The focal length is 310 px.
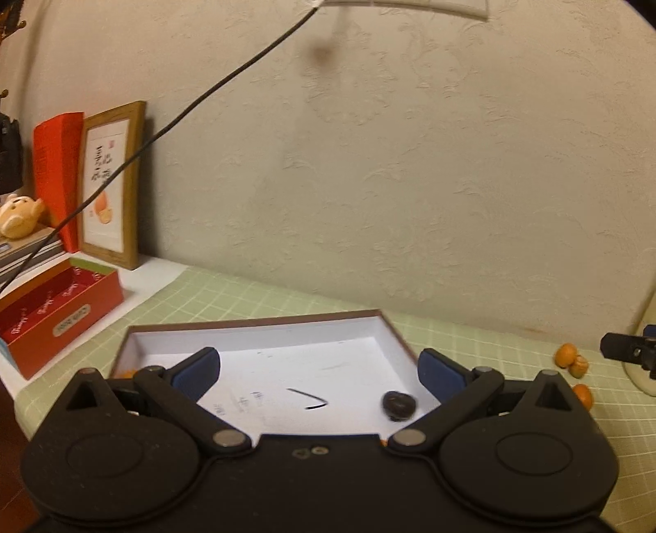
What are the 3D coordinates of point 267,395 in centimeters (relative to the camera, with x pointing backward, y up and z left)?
(-30.8, -12.6, 5.7)

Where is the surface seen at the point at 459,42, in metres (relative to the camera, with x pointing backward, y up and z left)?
(-0.303, 0.333, -0.196)

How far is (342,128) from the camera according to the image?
0.412 m

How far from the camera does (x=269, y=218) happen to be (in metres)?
0.506

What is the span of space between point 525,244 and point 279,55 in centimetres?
48.2

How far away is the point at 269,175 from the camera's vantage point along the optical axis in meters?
0.475

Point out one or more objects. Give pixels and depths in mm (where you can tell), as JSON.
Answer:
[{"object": "dark round fruit", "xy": [399, 405], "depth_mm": 276}, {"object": "toy bear", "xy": [19, 215]}, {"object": "red carton", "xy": [62, 312], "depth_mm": 307}, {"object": "black cable", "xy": [182, 114]}]

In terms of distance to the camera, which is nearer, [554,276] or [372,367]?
[372,367]

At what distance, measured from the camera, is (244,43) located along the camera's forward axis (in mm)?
388

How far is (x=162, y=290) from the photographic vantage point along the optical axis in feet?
1.588

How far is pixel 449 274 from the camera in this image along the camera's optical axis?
1.473 ft

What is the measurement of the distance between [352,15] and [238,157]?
304 millimetres

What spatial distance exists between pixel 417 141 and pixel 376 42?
6.51 inches

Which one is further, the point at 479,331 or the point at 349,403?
the point at 479,331

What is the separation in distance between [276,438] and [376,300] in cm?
45.6

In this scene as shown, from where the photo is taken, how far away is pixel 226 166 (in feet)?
1.612

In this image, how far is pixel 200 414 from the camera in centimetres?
6.9

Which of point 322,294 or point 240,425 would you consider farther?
point 322,294
